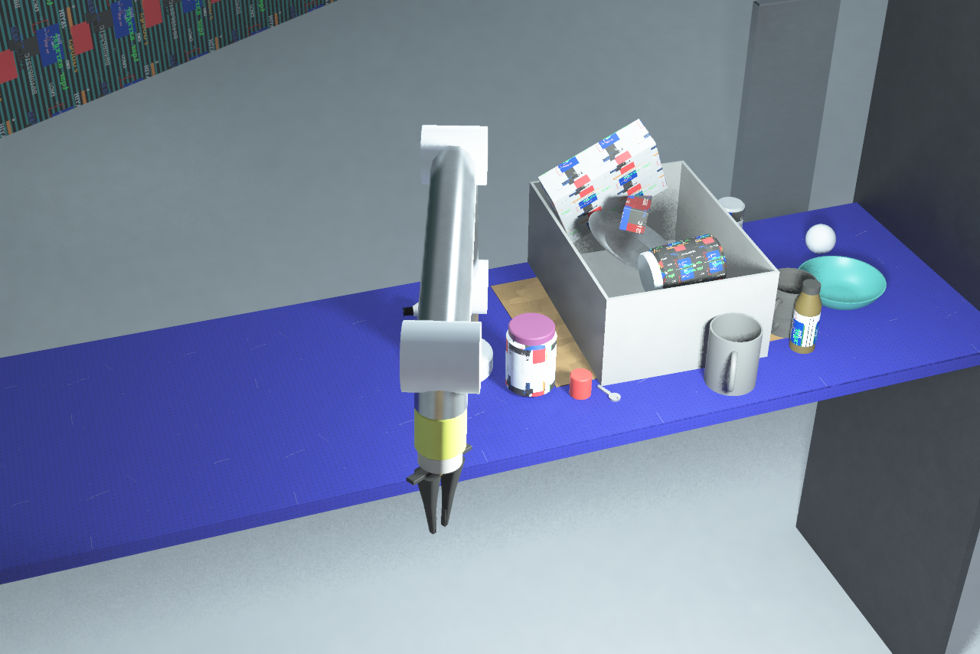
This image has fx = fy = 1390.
How far away from the viewer does the box seen at (x=635, y=214) sit in metres? Tell me briefly. Approximately 2.34 m.
Is the ball seen at (x=821, y=239) less than 6 m out from the lens? Write 1 for yes and 0 for no. 1
Range to the bottle seen at (x=806, y=318) in metres? Answer in a sentence. I'd say 2.33 m.
I need the actual distance from the bowl seen at (x=845, y=282) to the ball seen at (x=821, y=239), not the on-screen one. Report lengths in metres. Tell me briefly. Straight line: 0.10 m.
What is the depth value of the bowl seen at (x=845, y=282) in metres? Answer in a sentence. The camera is 2.54 m from the bowl seen at (x=845, y=282).
